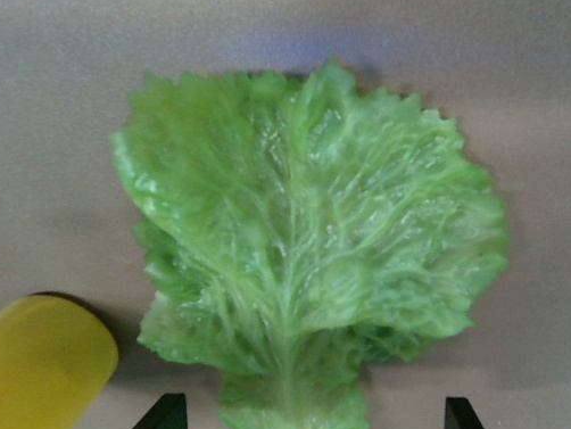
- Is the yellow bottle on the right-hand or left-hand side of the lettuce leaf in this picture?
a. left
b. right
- a. left
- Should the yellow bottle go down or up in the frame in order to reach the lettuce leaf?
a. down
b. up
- b. up
